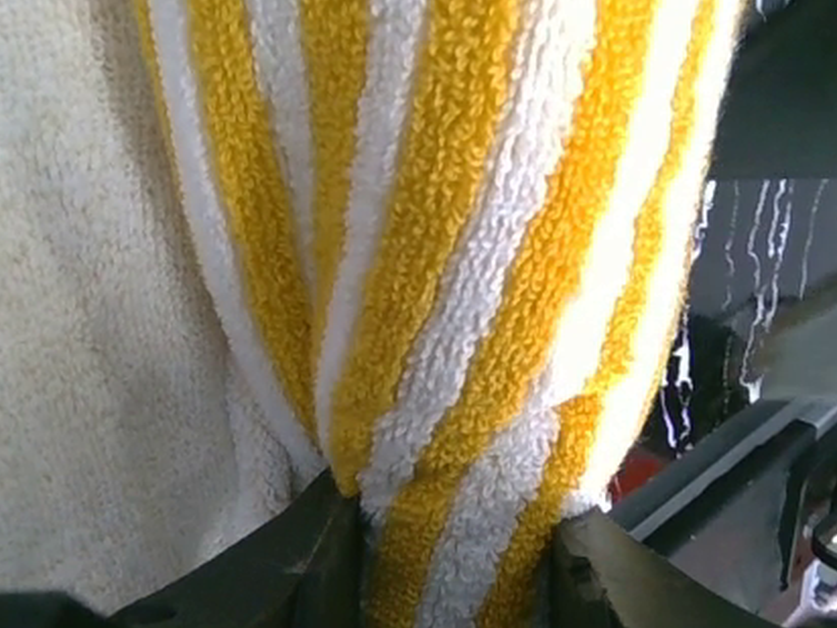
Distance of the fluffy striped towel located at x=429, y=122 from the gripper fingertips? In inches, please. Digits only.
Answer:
3.0
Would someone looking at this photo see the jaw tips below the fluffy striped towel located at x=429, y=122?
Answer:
yes
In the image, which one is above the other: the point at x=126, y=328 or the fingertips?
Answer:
the point at x=126, y=328
